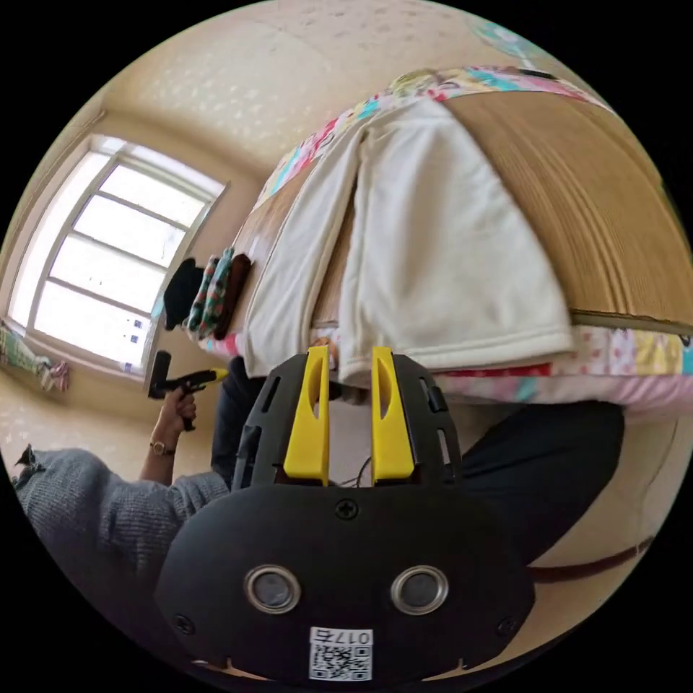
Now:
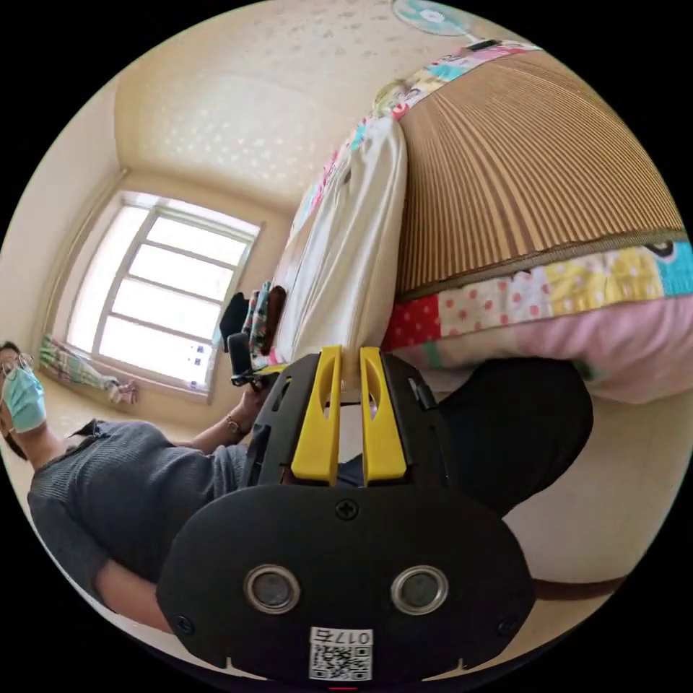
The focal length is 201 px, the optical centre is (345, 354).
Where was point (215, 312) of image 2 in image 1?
[158, 279]
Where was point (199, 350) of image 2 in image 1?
[136, 325]
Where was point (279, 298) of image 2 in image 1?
[243, 270]
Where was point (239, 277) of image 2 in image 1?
[191, 240]
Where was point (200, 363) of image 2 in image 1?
[136, 341]
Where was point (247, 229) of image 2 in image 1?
[210, 187]
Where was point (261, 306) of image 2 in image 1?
[220, 277]
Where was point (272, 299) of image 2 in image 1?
[234, 271]
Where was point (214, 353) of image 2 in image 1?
[152, 329]
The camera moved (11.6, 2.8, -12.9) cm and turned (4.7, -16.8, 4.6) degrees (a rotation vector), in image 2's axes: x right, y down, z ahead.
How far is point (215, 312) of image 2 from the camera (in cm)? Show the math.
Same point in image 1: (158, 279)
Lens distortion: too large to triangulate
Estimated depth ≈ 173.5 cm
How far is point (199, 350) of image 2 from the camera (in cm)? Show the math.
Same point in image 1: (136, 325)
Lens distortion: too large to triangulate
Estimated depth ≈ 160.8 cm
